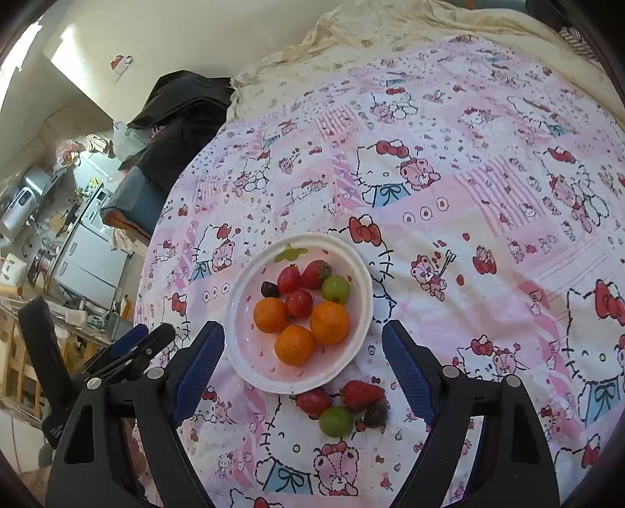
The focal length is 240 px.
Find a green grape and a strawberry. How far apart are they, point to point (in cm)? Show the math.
Green grape: at (335, 289), depth ≈ 25.1 cm
Strawberry: at (316, 273), depth ≈ 27.2 cm
Gap in the image plane ≈ 2.5 cm
Depth gap = 27.2 - 25.1 = 2.1 cm
Total distance = √(gap in the image plane² + depth gap²) = √(2.5² + 2.1²) = 3.3 cm
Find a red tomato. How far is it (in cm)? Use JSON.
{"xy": [315, 401], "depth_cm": 20.2}
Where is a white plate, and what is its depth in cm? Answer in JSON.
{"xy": [363, 281], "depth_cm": 24.6}
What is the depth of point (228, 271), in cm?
35.7
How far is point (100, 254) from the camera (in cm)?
189.3
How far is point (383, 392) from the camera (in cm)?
19.0
